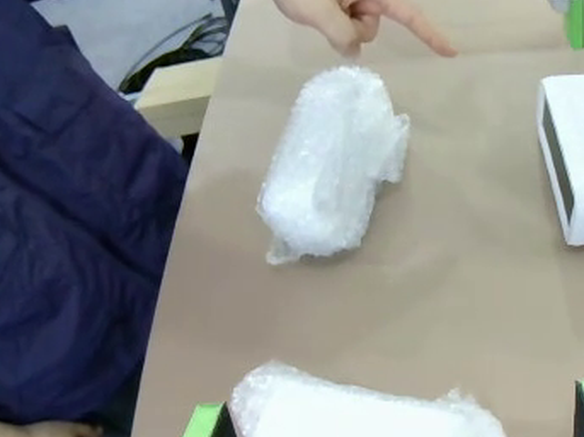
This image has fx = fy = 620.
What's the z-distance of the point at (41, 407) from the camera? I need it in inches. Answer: 24.3
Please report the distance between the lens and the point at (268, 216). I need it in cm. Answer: 47.7
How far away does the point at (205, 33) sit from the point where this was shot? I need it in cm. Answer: 224.0
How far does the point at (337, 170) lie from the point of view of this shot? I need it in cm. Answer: 47.5
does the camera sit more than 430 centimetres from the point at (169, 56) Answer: no
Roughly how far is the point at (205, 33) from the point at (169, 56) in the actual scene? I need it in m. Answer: 0.160
